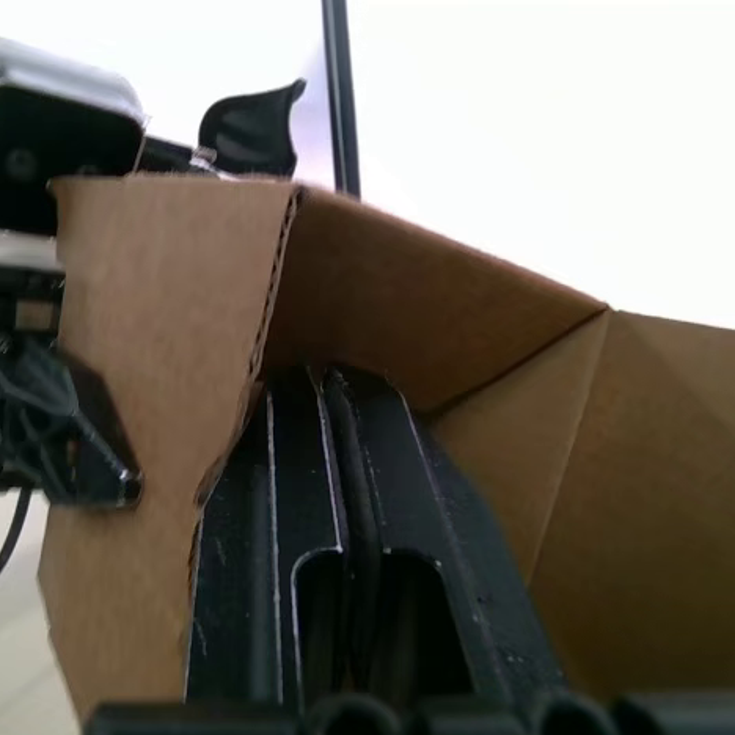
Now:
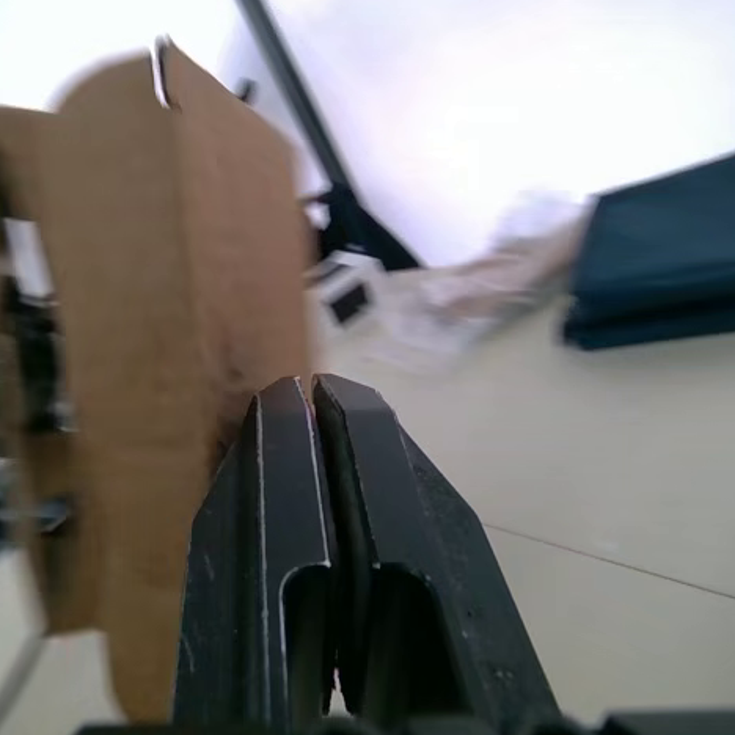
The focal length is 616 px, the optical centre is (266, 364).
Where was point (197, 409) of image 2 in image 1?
moved
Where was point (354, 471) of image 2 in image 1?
on the gripper
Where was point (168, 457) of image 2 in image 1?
moved
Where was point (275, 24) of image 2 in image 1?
[347, 27]
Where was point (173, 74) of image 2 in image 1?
moved
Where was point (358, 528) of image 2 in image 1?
on the gripper
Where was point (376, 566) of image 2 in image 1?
on the gripper
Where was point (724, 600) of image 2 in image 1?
out of view
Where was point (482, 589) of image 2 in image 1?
on the gripper
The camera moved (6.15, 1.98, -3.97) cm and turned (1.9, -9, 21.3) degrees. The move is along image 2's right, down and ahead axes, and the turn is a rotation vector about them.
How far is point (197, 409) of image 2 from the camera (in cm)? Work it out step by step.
Same point in image 1: it moved, so can't triangulate
Depth by eye: about 9.0 cm
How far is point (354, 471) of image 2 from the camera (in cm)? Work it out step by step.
Same point in image 1: it moves with the camera, so can't triangulate
Depth by eye: about 6.8 cm
